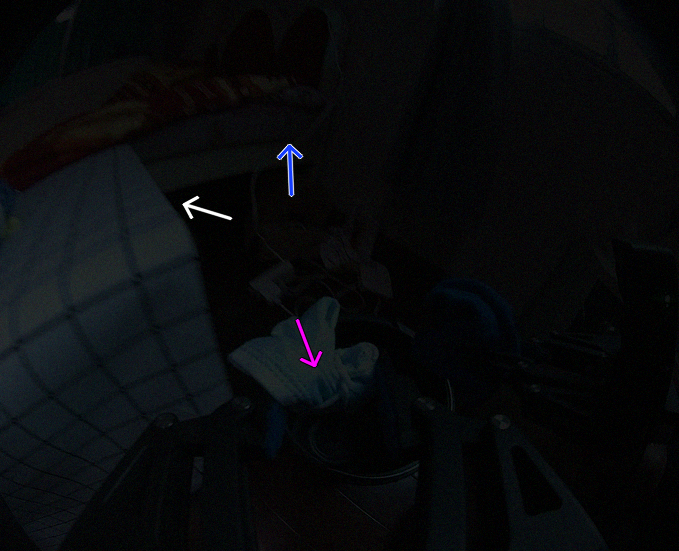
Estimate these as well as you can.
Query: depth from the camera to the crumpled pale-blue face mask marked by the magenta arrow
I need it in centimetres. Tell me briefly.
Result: Depth: 9.8 cm.
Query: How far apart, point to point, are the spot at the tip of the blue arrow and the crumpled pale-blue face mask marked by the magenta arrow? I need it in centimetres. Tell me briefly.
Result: About 88.4 cm apart.
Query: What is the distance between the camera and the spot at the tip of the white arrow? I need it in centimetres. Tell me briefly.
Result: It's roughly 96.7 cm from the lens.
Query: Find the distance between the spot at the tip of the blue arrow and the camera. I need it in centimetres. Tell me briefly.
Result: Around 79.7 cm.
